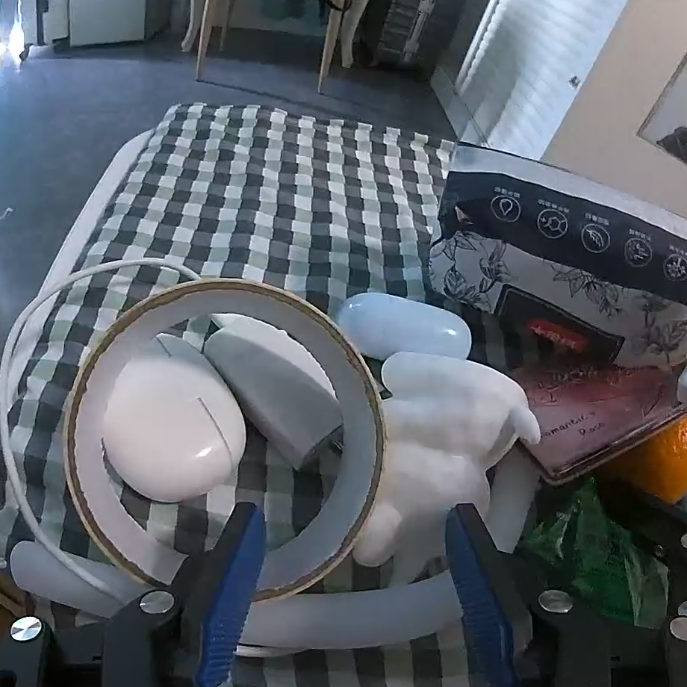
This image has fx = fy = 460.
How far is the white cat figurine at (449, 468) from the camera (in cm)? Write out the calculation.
Real size ~ 5.8 cm
Edges: (436, 556), (467, 360)
Size in the image = sqrt((467 - 436)**2 + (556 - 360)**2) = 198 px
Distance from the camera = focal length * real size / size in the image = 460 * 5.8 / 198 = 13.5 cm
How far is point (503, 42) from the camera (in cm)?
107.9
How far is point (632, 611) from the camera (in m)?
0.132
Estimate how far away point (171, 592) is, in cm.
8.4
